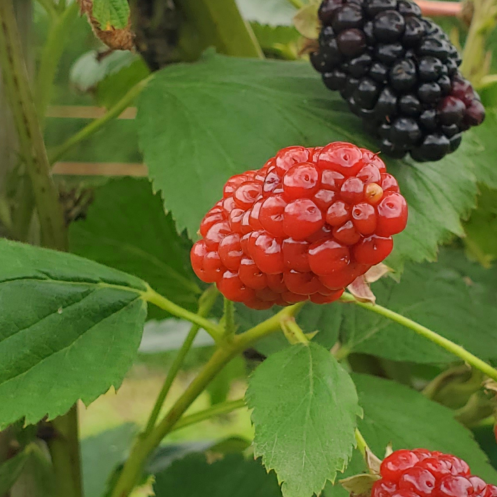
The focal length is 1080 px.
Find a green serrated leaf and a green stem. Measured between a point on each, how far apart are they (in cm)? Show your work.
Green serrated leaf: pixel (269, 126), depth ≈ 17.0 cm
Green stem: pixel (131, 483), depth ≈ 16.8 cm
Difference in the image plane ≈ 6.0 cm
Depth difference = 17.0 - 16.8 = 0.2 cm
Total distance = √(difference in the image plane² + depth difference²) = √(6.0² + 0.2²) = 6.0 cm
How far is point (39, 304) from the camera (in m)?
0.145
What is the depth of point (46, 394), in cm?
14.3
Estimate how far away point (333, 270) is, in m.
0.126
